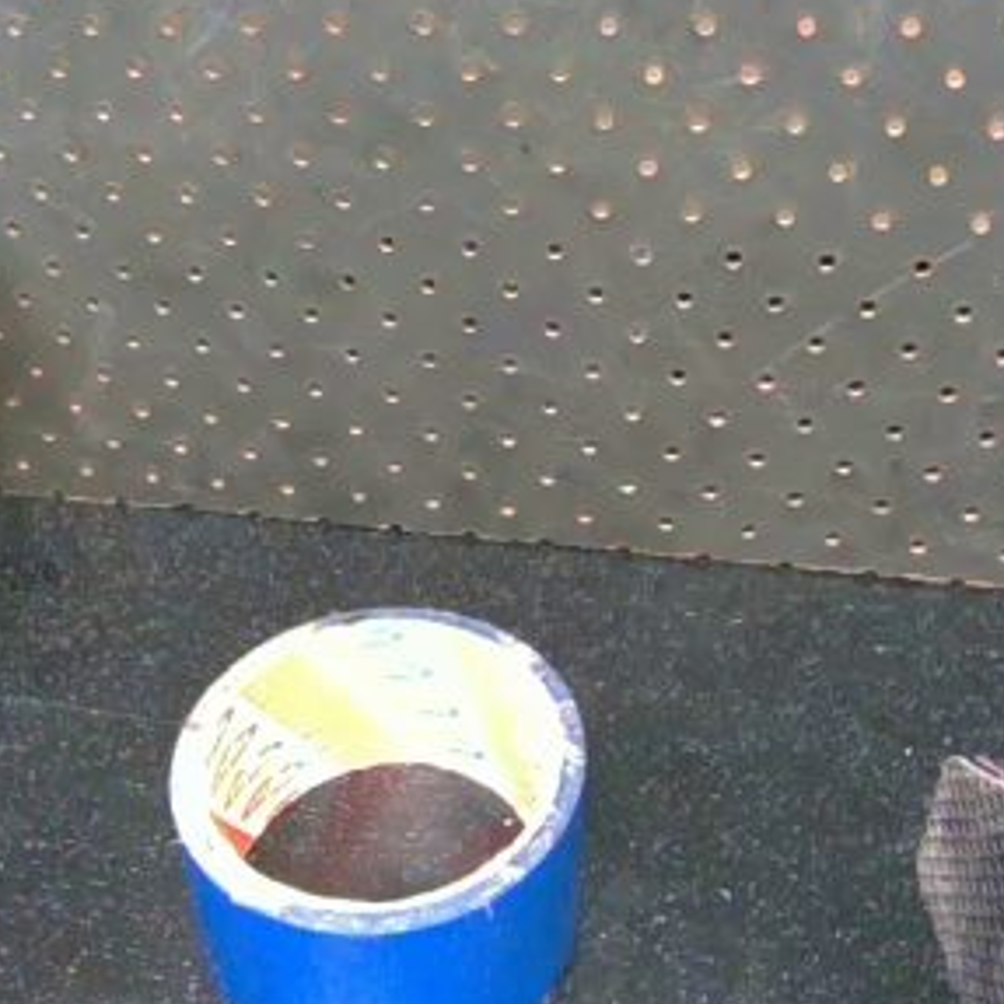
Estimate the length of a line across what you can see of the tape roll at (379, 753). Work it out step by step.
True span ≈ 8.3 cm
Edges: (176, 829), (582, 829)
Span in the image = 582 - 176 = 406 px
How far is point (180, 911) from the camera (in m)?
0.271
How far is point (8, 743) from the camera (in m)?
0.322
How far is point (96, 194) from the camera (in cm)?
37.0
